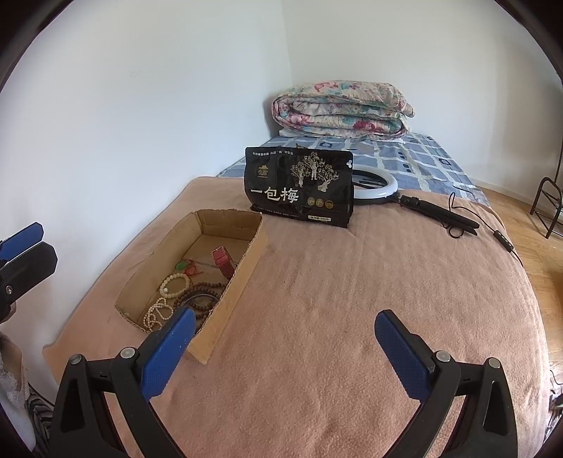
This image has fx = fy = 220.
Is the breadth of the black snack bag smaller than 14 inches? yep
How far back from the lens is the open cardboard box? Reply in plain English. Depth: 12.2 inches.
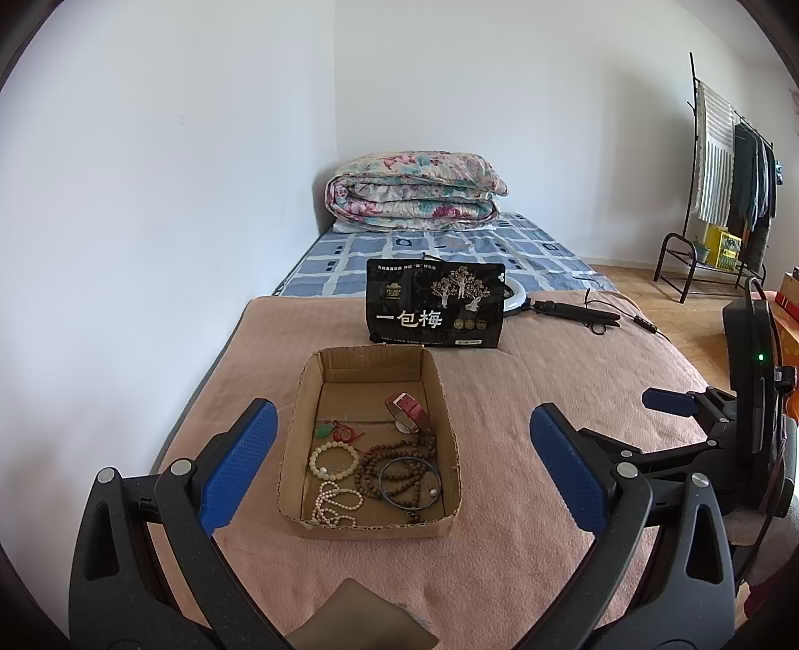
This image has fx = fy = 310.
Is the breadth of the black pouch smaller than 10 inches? yep
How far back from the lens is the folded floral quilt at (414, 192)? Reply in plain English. Depth: 46.2 inches.
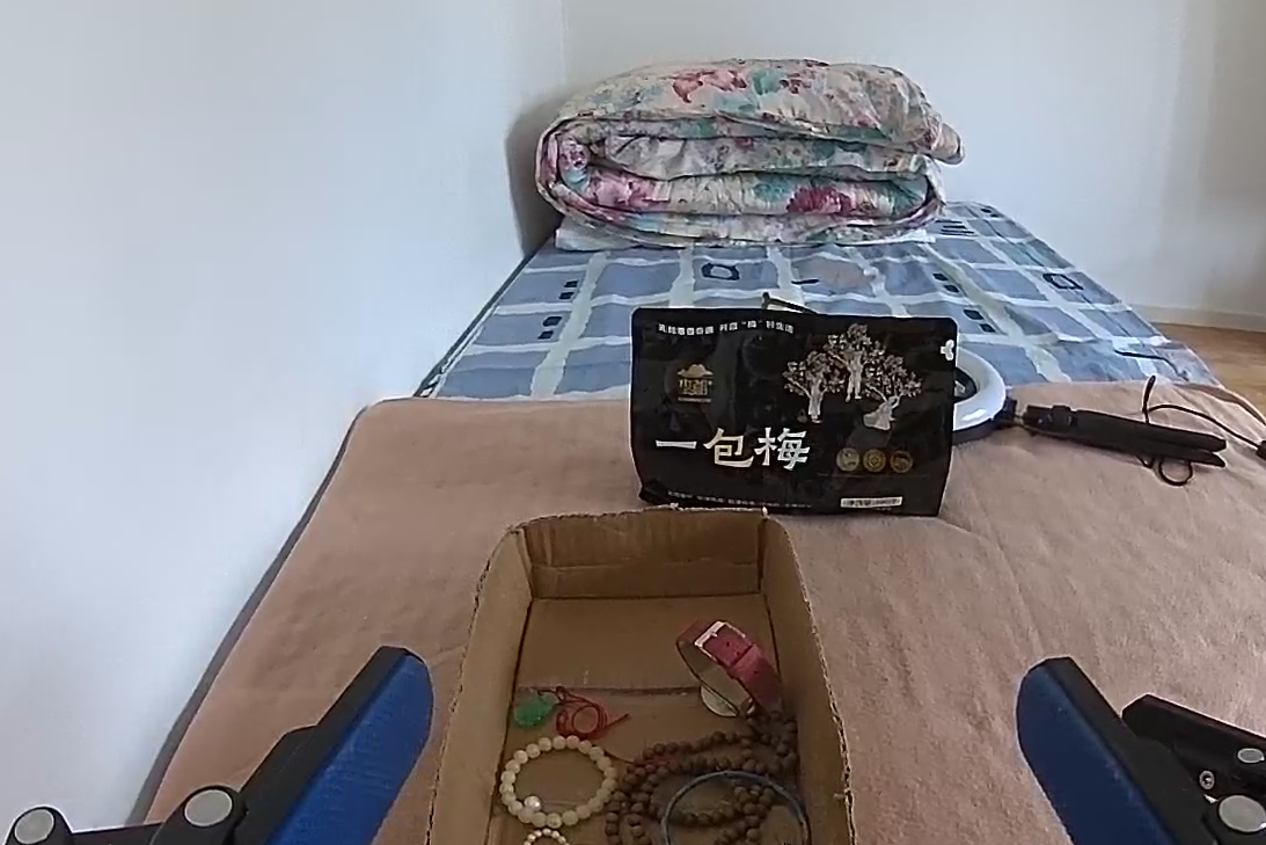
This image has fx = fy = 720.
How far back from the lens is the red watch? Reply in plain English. Depth: 13.5 inches.
